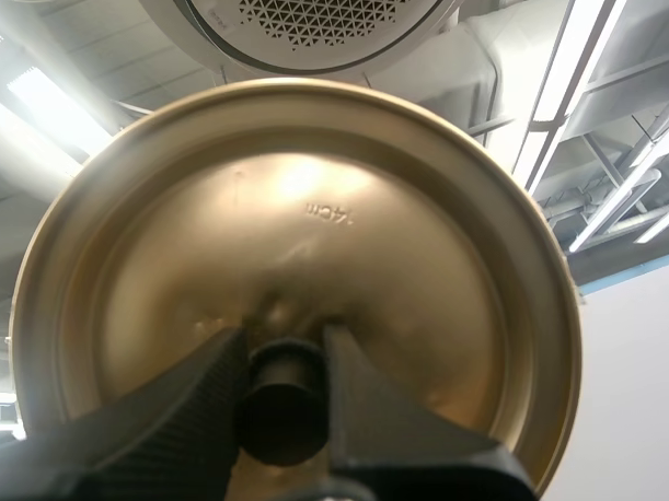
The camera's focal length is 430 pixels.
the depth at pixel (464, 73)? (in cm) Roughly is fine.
Looks like 184 cm.
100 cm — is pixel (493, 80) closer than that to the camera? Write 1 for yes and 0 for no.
0
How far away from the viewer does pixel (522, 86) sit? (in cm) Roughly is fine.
The depth is 187 cm.
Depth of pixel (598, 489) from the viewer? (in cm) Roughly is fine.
It's 42 cm away.
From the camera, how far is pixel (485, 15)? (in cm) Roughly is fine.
179 cm or so.
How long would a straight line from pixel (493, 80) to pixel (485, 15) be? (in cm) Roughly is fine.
It comes to 27 cm.
